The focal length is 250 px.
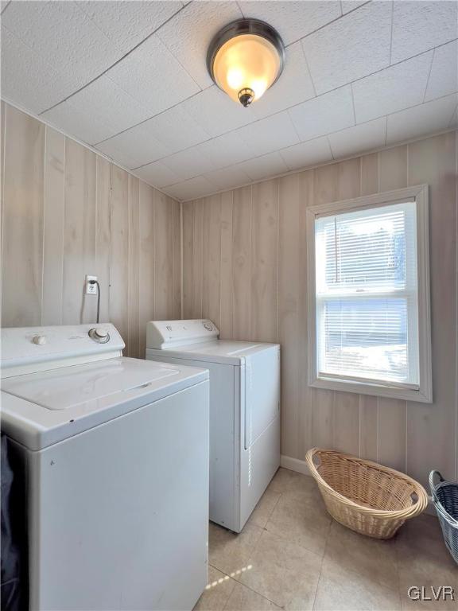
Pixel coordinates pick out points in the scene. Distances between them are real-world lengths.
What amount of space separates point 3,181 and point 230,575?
7.39 feet

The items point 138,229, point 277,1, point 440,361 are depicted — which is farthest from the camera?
point 138,229

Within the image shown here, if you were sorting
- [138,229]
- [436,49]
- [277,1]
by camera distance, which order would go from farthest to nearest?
[138,229], [436,49], [277,1]

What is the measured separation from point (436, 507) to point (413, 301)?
1.11 metres

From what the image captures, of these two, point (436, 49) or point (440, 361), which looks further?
point (440, 361)

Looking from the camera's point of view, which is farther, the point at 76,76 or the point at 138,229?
the point at 138,229

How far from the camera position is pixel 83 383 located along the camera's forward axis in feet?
3.12

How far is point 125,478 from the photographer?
29.8 inches

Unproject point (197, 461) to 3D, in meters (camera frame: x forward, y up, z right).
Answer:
(1.04, -0.64, -0.13)

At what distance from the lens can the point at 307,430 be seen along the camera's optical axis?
1936mm

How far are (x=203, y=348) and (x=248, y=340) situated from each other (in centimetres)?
57

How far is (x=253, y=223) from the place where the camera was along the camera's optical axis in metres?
2.18

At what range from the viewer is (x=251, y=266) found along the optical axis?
218 cm

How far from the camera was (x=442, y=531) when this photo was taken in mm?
1352

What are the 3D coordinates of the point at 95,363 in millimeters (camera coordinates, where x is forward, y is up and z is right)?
(1339, -305, -705)

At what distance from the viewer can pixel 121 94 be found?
1285 mm

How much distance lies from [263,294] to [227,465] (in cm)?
125

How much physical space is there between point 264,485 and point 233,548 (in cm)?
45

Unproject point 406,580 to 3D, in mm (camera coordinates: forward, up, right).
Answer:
(1180, -1281, 829)

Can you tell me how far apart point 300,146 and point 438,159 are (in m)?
0.85

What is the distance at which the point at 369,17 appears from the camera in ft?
3.09

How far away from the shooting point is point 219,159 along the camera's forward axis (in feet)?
6.15

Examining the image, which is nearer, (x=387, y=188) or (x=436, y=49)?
(x=436, y=49)
